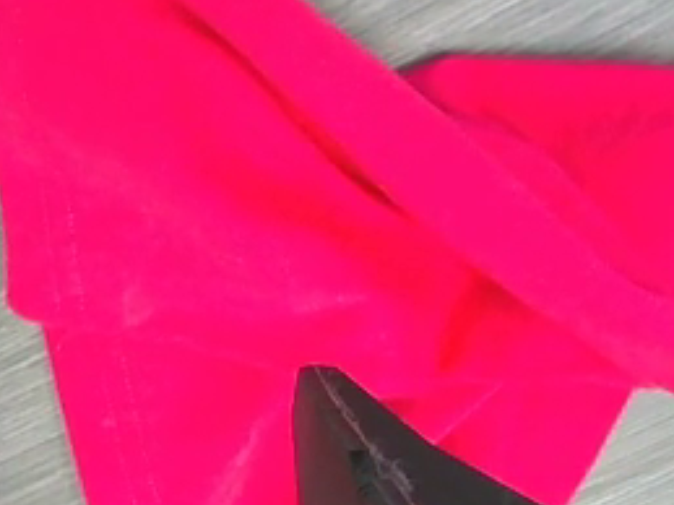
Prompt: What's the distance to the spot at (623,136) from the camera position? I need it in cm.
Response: 26.9

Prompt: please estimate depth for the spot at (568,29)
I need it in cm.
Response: 27.5

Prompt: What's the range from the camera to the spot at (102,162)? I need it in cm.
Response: 24.7

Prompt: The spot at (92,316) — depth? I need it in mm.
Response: 274

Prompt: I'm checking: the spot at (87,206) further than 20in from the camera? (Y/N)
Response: N.

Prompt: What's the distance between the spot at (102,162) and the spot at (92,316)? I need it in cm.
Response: 4.9

